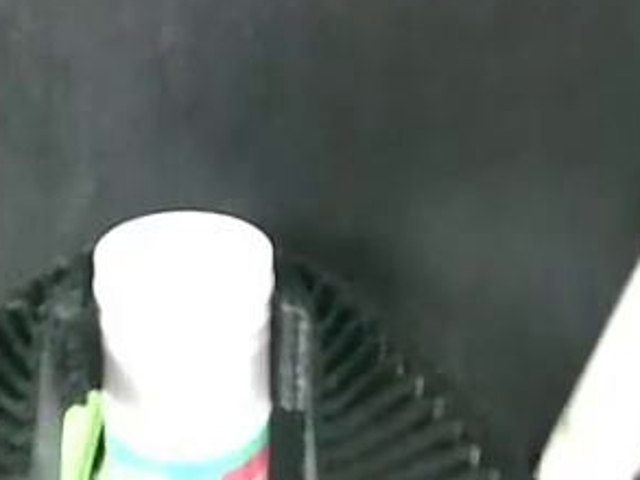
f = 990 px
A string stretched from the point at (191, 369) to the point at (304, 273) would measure 20 mm.
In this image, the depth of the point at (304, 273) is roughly 128 mm.
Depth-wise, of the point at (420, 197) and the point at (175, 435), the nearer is the point at (175, 435).
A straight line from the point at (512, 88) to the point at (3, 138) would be 72 mm long.
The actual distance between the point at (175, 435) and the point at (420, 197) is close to 49 mm.
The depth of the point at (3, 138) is 139 mm.
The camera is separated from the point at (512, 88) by 139 mm.
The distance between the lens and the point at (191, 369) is 120 mm.
